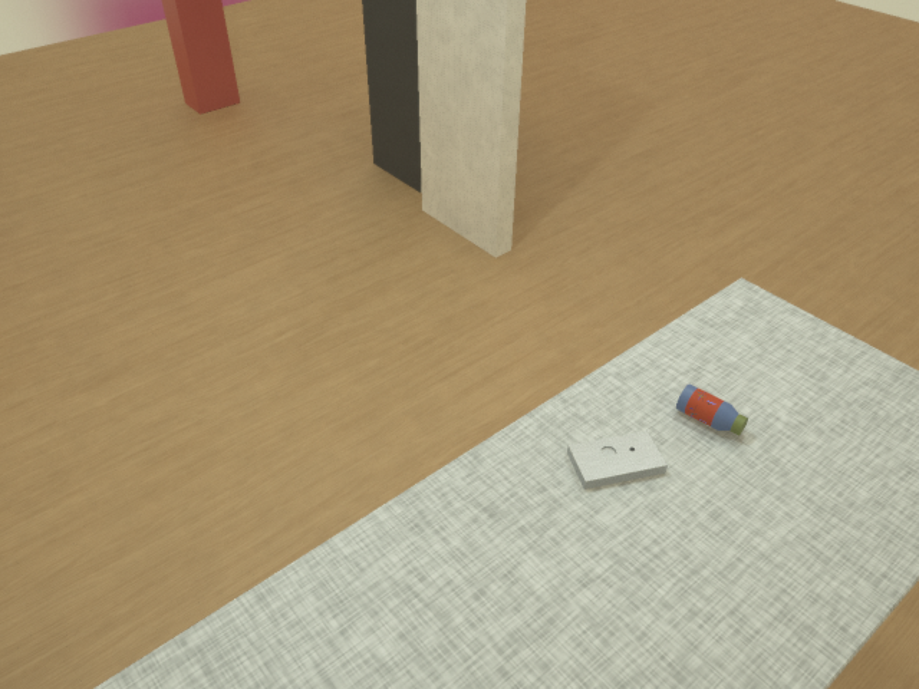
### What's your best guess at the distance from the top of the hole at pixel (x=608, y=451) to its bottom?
0.004 m

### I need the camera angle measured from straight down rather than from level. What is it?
50°

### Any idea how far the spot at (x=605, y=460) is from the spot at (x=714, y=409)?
0.192 m

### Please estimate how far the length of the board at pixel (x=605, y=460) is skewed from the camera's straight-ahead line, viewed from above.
76°

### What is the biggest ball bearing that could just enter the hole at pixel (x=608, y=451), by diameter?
0.022 m

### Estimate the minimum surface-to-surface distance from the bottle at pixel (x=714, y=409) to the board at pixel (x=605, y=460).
0.074 m

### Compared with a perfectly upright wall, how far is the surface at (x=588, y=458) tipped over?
90°

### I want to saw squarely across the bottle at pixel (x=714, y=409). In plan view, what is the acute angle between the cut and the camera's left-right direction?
50°

